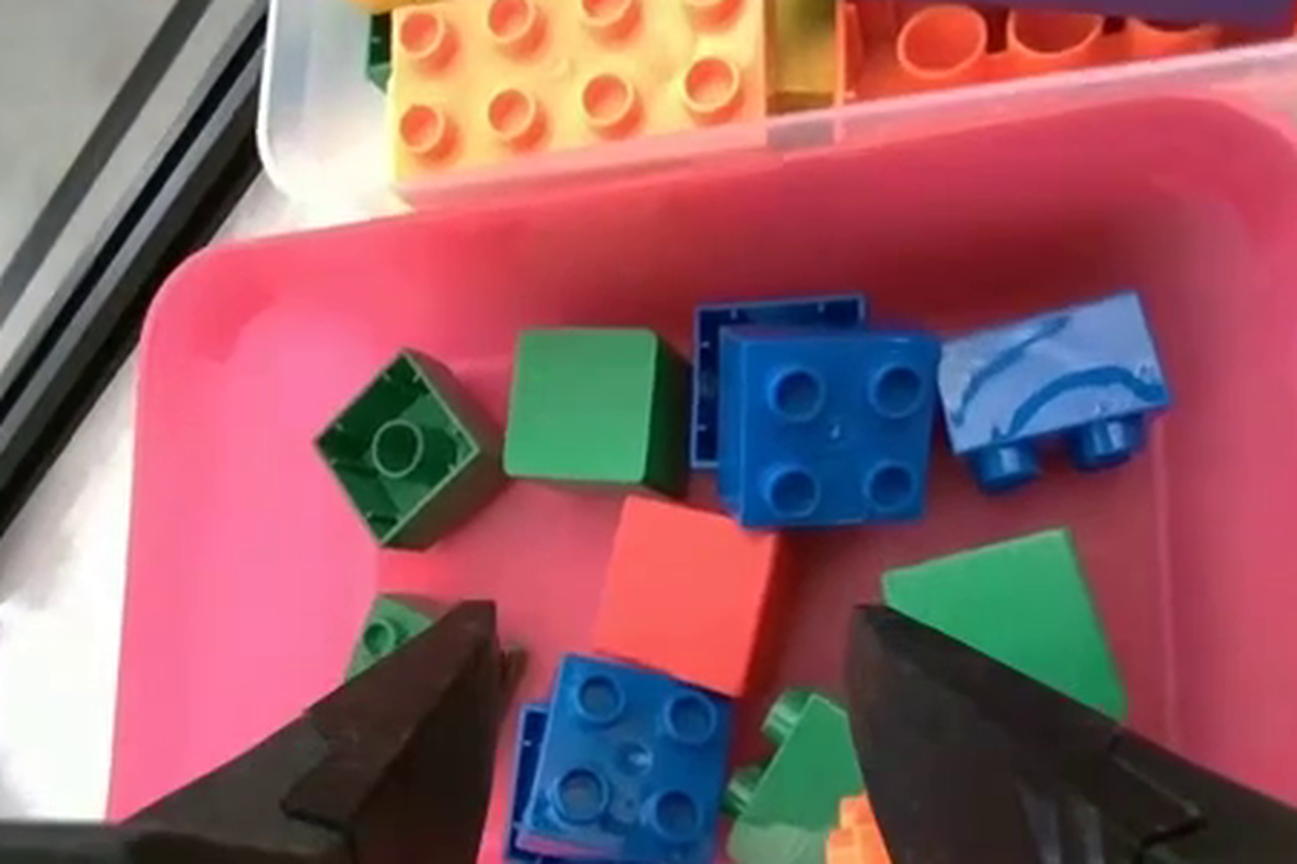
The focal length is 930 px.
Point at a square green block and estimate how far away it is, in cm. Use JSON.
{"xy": [601, 374], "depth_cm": 17.8}
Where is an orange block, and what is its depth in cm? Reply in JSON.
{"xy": [684, 604], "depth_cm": 16.6}
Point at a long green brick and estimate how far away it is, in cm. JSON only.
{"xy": [1002, 595], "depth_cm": 14.6}
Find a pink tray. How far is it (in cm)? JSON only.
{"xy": [1157, 196], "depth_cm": 13.0}
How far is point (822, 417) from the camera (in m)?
0.149
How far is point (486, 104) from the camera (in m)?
0.152
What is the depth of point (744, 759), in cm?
16.6
